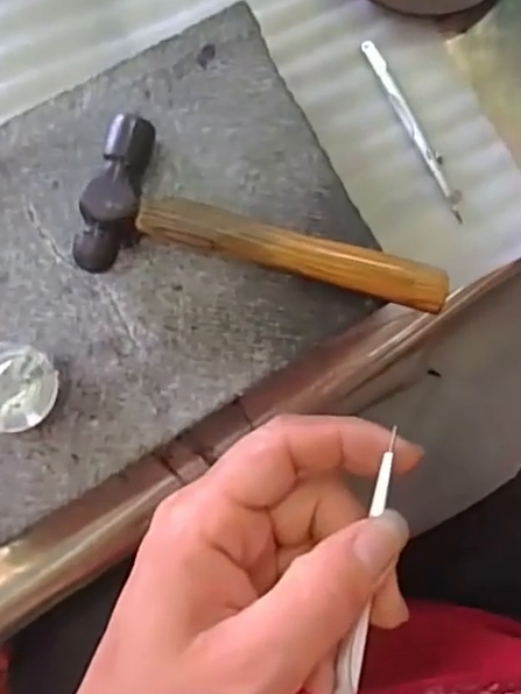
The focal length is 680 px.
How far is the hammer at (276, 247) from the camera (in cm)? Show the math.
Opposite edges: (103, 142), (439, 312)
Physical span parallel to the image plane: about 15.9 cm
Span in the image = sqrt((439 - 103)^2 + (312 - 142)^2) = 377 px
Distance = focal length * physical span / span in the image = 680 * 15.9 / 377 = 28.7 cm
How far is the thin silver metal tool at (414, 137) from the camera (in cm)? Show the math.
Opposite edges: (362, 42), (461, 217)
Physical span parallel to the image plane: about 10.9 cm
Span in the image = sqrt((461 - 362)^2 + (217 - 42)^2) = 201 px
Distance = focal length * physical span / span in the image = 680 * 10.9 / 201 = 36.9 cm
